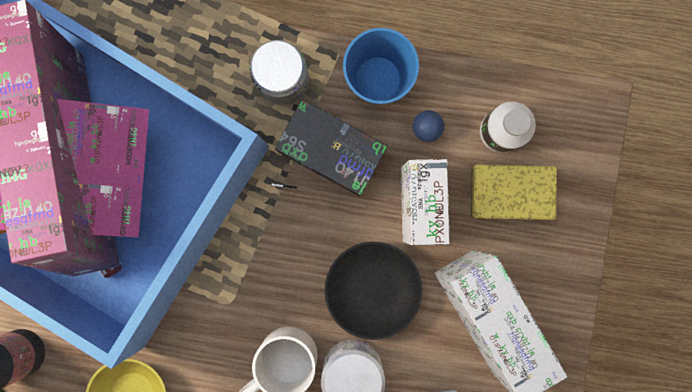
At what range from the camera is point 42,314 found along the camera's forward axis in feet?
3.44

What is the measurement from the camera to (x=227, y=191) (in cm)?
109.3

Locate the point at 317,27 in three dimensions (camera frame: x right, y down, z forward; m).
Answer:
(-0.061, -0.358, 2.045)

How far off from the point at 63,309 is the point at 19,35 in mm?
319

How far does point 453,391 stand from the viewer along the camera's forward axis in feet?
3.95

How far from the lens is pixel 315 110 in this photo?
45.45 inches

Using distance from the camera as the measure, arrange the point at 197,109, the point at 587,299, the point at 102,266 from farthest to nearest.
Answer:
the point at 587,299 > the point at 102,266 > the point at 197,109

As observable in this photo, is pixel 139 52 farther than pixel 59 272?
Yes

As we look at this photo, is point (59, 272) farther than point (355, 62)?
No

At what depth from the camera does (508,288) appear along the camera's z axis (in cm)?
102.6

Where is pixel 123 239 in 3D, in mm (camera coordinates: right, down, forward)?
(-281, 55, 1217)

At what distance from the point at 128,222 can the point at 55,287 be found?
7.00 inches

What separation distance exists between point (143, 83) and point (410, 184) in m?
0.39

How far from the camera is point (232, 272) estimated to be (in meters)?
1.22

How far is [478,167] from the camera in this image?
1.19m

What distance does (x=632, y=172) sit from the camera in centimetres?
203.8

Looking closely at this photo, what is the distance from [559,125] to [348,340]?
381 millimetres
